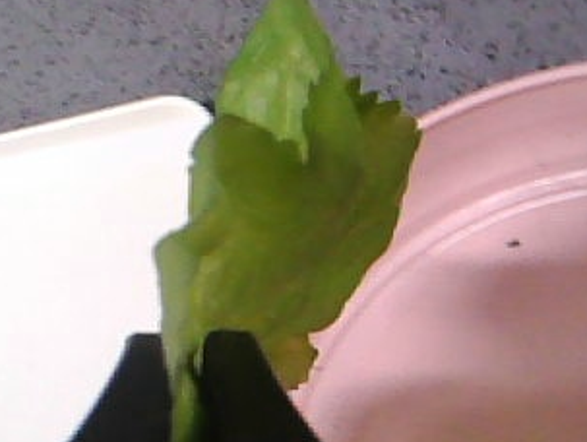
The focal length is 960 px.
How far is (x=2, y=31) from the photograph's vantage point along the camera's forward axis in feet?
1.450

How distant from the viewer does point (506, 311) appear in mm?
241

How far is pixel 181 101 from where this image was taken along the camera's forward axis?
328 millimetres

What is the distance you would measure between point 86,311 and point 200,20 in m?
0.121

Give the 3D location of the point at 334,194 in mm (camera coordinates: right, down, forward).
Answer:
(6, -4, 144)

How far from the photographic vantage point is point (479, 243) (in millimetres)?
248

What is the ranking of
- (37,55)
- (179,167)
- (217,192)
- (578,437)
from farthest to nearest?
(37,55) > (179,167) > (578,437) > (217,192)

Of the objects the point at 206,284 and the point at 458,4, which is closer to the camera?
the point at 206,284

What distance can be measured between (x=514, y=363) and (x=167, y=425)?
15.7 cm

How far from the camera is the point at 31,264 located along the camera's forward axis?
0.348 metres

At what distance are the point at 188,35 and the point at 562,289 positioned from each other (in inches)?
7.30

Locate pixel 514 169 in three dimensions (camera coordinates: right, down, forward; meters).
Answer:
(0.054, -0.013, 0.243)

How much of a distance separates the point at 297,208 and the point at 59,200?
0.243 meters

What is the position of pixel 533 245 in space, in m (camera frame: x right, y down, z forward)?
(0.057, 0.006, 0.241)

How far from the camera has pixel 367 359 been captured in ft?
0.829

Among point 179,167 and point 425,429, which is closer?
point 425,429

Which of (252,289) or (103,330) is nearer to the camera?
(252,289)

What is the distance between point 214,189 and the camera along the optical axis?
4.51 inches

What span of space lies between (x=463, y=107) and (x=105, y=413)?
0.169m

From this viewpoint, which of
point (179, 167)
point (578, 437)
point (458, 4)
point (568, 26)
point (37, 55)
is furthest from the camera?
point (37, 55)

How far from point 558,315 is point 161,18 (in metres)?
0.209

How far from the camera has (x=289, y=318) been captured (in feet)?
0.501

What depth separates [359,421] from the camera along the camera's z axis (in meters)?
0.249
